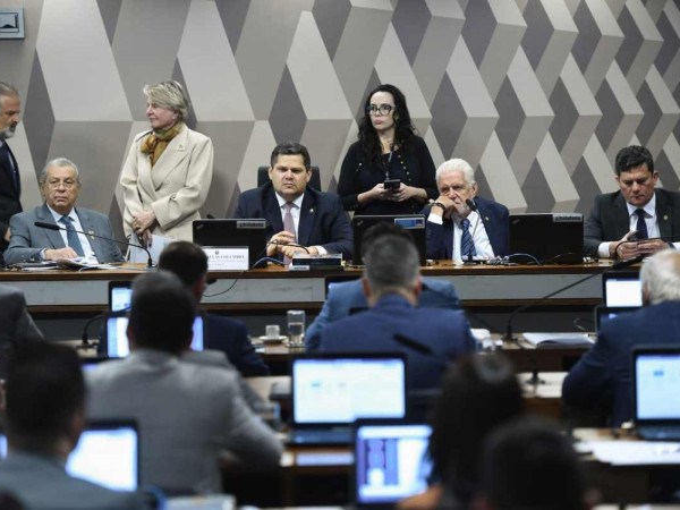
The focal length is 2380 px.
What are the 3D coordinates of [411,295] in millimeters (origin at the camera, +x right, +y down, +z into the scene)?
(239, 134, 7892)

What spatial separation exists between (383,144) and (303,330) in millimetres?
4971

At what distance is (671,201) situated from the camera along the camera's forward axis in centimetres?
1436

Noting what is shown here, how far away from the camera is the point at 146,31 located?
17.4m

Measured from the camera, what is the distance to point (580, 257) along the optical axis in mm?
13457

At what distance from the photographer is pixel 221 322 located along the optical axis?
908cm

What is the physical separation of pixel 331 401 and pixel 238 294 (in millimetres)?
5720

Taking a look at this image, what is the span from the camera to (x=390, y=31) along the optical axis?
18.0 metres

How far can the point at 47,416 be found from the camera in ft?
14.9

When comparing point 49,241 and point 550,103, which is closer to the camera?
point 49,241

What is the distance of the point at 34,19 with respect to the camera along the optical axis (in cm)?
1726

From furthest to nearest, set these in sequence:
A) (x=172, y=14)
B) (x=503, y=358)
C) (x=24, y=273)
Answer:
(x=172, y=14) > (x=24, y=273) > (x=503, y=358)

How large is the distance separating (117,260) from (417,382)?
7.45 metres

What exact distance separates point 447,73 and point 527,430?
15.0 meters

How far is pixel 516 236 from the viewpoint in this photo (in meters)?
13.5

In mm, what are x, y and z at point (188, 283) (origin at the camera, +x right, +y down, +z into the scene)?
(-547, 104, 8586)

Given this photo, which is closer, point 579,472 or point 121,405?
point 579,472

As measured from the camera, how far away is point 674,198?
14.4m

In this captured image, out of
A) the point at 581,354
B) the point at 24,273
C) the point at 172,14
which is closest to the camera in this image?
the point at 581,354

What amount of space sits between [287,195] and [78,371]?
956 cm

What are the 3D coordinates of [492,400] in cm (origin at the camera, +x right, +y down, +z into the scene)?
(27, 26, 426)

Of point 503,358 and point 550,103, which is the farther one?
point 550,103

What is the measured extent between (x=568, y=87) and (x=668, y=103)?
3.67 feet
